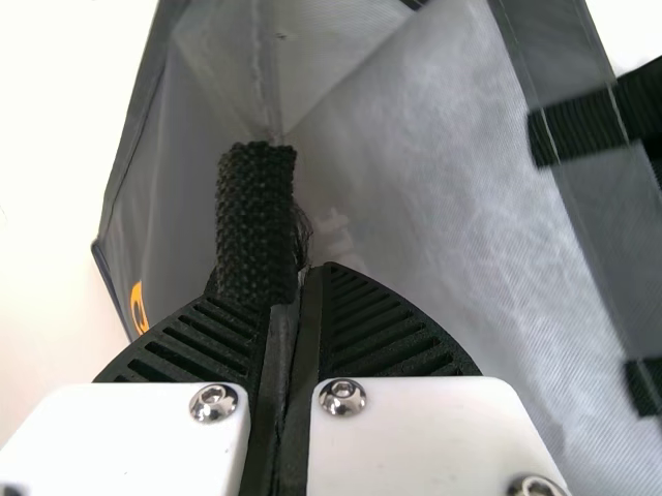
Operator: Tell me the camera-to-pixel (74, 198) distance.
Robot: ~0.416 metres
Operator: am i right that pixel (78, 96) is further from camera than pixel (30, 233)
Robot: yes
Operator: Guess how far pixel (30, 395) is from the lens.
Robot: ~0.354 metres
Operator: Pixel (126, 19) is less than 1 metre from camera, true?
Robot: yes
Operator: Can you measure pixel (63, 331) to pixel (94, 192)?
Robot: ~0.146 metres
